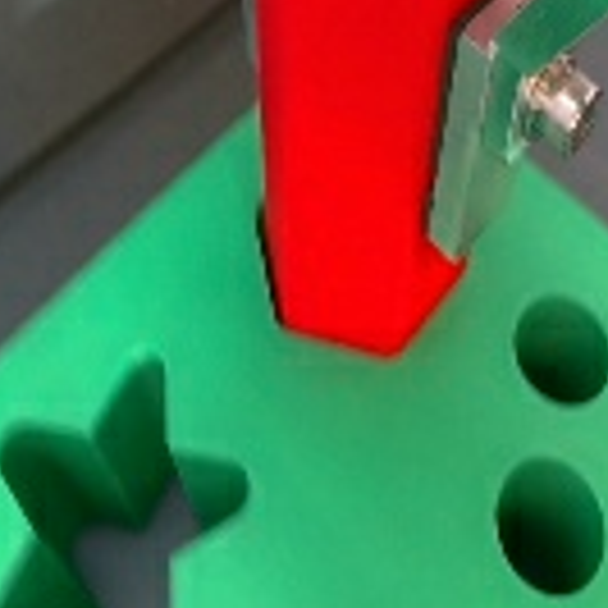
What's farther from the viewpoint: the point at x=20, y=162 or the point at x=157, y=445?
point at x=20, y=162
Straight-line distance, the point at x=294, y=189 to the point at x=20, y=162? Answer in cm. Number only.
15
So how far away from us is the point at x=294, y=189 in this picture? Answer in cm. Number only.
14
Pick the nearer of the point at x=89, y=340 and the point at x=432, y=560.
point at x=432, y=560
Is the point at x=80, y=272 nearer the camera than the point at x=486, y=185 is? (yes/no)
No.
